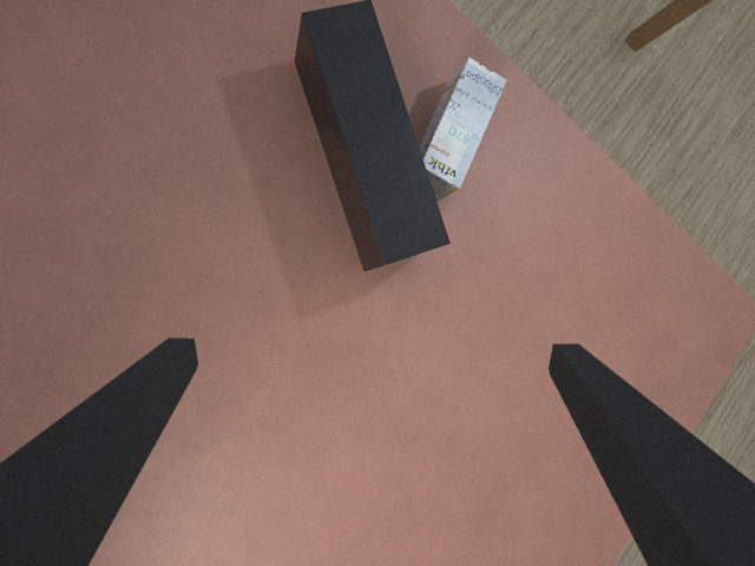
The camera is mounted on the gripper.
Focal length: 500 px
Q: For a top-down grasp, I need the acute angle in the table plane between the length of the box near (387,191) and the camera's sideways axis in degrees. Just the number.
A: 71
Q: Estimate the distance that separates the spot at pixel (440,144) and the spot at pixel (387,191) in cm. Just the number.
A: 8.3
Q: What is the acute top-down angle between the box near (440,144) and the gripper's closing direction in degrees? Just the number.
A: 66
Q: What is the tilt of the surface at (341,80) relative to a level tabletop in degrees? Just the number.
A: 0
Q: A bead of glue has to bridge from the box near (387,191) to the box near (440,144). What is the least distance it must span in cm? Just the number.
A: 0.8
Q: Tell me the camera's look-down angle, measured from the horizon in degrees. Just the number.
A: 76
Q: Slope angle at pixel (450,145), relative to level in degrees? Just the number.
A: 0
